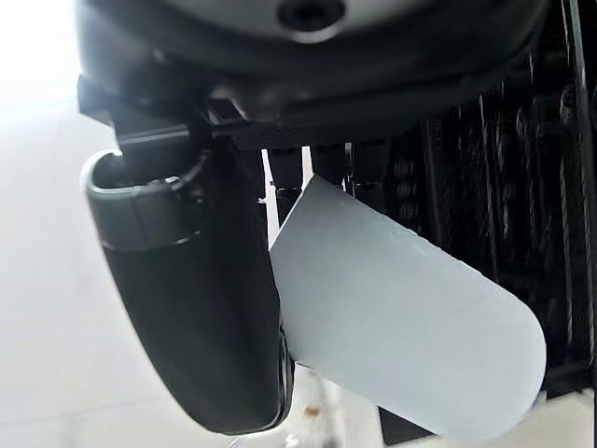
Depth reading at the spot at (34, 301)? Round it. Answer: 21 in
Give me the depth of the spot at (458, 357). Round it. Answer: 5 in
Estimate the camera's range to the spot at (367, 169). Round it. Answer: 5 in
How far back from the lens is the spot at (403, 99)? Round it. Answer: 2 in
